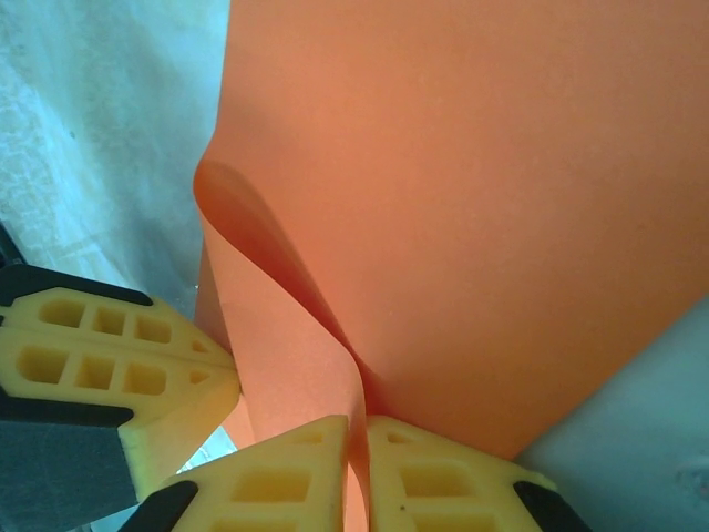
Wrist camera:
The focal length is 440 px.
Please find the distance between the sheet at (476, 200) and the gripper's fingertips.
2 in
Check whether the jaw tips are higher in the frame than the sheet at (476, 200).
no
